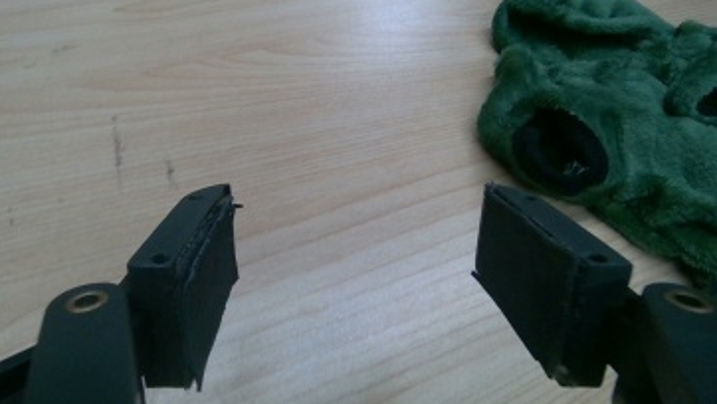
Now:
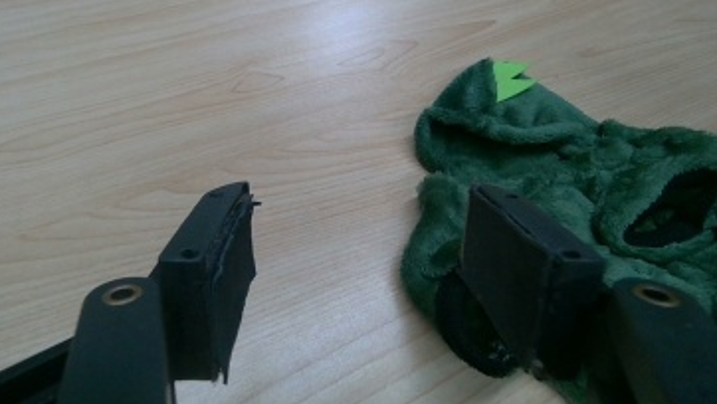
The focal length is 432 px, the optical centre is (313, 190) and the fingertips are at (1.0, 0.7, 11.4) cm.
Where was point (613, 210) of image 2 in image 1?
[688, 84]
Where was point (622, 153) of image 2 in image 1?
[700, 42]
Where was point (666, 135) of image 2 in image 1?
out of view
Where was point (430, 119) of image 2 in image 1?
[509, 8]
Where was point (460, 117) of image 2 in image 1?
[539, 6]
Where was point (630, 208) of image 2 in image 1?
[706, 82]
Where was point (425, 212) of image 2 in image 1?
[501, 80]
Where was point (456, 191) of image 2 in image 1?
[532, 62]
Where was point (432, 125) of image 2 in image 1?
[510, 14]
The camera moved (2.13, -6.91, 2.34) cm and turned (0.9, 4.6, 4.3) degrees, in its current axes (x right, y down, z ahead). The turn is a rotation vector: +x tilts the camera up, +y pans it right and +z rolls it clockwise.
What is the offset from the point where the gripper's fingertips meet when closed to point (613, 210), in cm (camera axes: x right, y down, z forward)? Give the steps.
Same point in image 1: (688, 84)
Lens distortion: small
With the camera's turn undone = (688, 84) rotated by (-0.9, -4.6, -4.3) degrees = (622, 73)
Disparity in y = 73 - 210 = -137 px
Pixels from centre = 73 - 190 = -117 px
Depth = (focal length · move down - pixels from centre · move ahead) / disparity = (432 · (-6.91) - (-117) · 2.34) / (-137) = (-2985.12 - (-273.78)) / (-137) = -2711.34 / (-137) = 19.8 cm
Right of the camera ≈ 13.9 cm
Down from the camera ≈ 1.0 cm
Offset = (right, down, depth) - fingertips = (13.9, 1.0, 19.8) - (1.0, 0.7, 11.4) = (12.9, 0.3, 8.4) cm
Between the fingers? no
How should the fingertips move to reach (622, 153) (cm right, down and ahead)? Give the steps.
Same point in image 1: (700, 42)
Lens distortion: small
With the camera's turn undone = (700, 42) rotated by (-0.9, -4.6, -4.3) degrees = (629, 33)
Disparity in y = 33 - 153 = -120 px
Pixels from centre = 33 - 190 = -157 px
Depth = (focal length · move down - pixels from centre · move ahead) / disparity = (432 · (-6.91) - (-157) · 2.34) / (-120) = (-2985.12 - (-367.38)) / (-120) = -2617.74 / (-120) = 21.8 cm
Right of the camera ≈ 15.8 cm
Down from the camera ≈ -1.9 cm
Offset = (right, down, depth) - fingertips = (15.8, -1.9, 21.8) - (1.0, 0.7, 11.4) = (14.8, -2.6, 10.4) cm
Between the fingers? no
